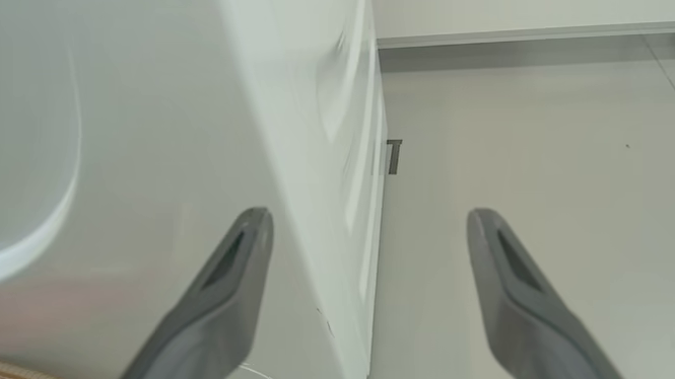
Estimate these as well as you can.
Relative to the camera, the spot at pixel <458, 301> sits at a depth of 20.2 inches.
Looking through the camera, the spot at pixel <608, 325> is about 18.2 inches away.
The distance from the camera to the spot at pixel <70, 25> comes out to 7.6 inches.
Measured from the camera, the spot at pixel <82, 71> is 8.1 inches away.
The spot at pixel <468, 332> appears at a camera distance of 19.0 inches.
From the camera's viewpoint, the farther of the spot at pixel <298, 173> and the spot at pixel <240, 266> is the spot at pixel <298, 173>.
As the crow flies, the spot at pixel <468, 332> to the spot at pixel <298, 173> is 12.0 inches.
